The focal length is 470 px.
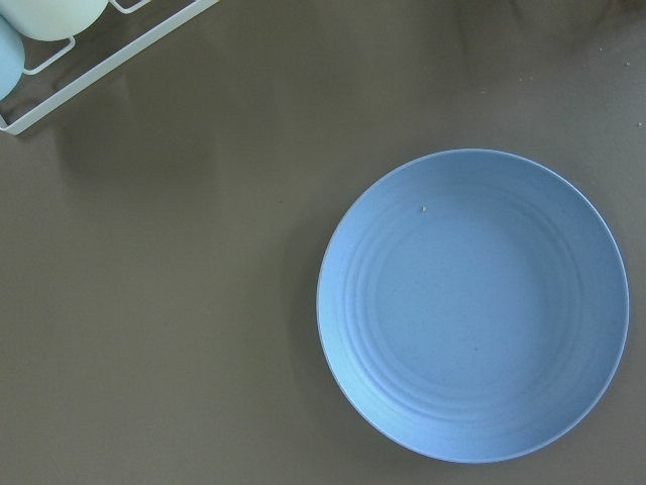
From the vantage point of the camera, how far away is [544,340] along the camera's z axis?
366 millimetres

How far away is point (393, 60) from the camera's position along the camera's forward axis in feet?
1.236

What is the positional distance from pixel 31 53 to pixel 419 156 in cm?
32.2

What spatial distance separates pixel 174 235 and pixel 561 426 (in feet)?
1.086

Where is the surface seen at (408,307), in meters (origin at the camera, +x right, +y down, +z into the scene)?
(0.067, 0.050, 0.368)

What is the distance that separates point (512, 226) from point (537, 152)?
6.5cm

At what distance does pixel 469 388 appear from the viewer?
0.366 meters

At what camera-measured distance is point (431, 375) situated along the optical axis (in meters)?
0.367

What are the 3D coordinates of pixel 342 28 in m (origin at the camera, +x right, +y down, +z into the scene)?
(0.016, -0.174, 0.378)

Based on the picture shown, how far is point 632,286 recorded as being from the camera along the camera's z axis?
0.376 meters

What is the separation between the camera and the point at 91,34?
14.81 inches

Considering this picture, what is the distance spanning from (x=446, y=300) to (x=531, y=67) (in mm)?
199

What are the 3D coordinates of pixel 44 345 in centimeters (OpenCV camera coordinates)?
(-22.2, 8.0, 37.3)

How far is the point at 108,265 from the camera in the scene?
0.375 m

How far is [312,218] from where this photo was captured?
14.78 inches

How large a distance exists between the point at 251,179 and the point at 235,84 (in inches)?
3.06

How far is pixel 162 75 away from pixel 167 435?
0.946 ft

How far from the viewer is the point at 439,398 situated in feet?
1.196
